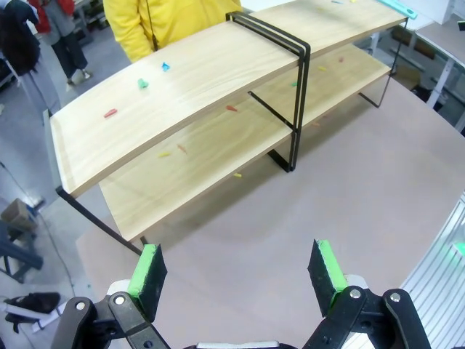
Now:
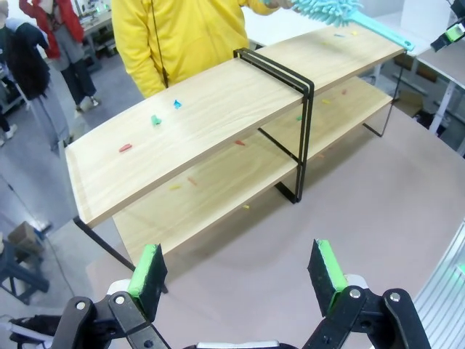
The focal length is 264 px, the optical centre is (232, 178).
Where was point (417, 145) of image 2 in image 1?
[415, 118]
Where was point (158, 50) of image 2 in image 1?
[148, 17]
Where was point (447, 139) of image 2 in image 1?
[445, 115]
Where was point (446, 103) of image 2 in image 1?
[444, 80]
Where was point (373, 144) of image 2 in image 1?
[369, 114]
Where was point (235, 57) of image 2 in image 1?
[228, 20]
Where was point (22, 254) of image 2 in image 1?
[15, 232]
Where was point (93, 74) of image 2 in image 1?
[84, 47]
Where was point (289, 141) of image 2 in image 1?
[283, 107]
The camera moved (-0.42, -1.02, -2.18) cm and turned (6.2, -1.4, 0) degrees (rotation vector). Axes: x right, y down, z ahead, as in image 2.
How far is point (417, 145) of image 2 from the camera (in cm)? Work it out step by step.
Same point in image 1: (415, 118)
Lens distortion: too large to triangulate
Depth ≈ 75.2 cm
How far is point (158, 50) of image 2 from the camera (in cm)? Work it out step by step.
Same point in image 1: (148, 17)
Lens distortion: too large to triangulate
Depth ≈ 71.2 cm
